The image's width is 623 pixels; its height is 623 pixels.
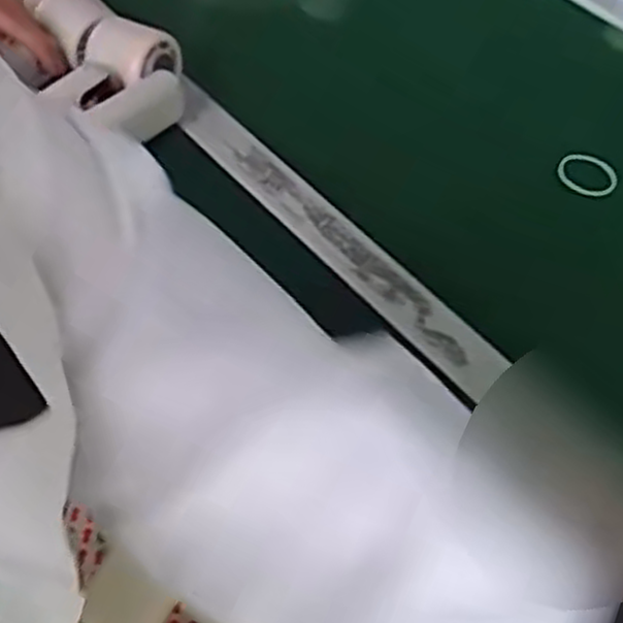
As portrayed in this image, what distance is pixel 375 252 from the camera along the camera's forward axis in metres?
0.584

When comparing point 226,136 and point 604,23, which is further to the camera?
point 604,23

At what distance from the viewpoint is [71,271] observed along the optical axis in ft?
0.809

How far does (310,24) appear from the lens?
34.92 inches

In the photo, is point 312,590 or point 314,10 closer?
point 312,590

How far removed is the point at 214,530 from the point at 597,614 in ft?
0.383

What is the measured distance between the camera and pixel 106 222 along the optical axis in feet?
0.837

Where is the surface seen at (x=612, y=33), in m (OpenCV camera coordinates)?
(0.308, -0.283, 0.833)

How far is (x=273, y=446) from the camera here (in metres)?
0.239

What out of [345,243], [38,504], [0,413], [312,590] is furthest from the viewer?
[345,243]

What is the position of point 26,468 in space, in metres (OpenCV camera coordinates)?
(-0.068, 0.038, 0.196)

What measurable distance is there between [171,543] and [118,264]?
0.092 metres

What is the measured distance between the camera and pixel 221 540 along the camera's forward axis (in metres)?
0.255

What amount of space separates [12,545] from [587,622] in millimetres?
154

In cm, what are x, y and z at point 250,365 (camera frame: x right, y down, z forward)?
(-1.8, 1.6, 24.3)

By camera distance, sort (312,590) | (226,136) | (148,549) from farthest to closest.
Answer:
(226,136)
(148,549)
(312,590)

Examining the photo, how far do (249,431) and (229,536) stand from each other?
0.126 ft

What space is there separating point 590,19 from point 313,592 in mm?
770

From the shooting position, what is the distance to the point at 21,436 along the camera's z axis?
0.623ft

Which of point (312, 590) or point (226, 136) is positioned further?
point (226, 136)

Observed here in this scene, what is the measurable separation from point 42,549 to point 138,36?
53.6 centimetres

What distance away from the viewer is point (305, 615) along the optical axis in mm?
252

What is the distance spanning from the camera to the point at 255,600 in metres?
0.258
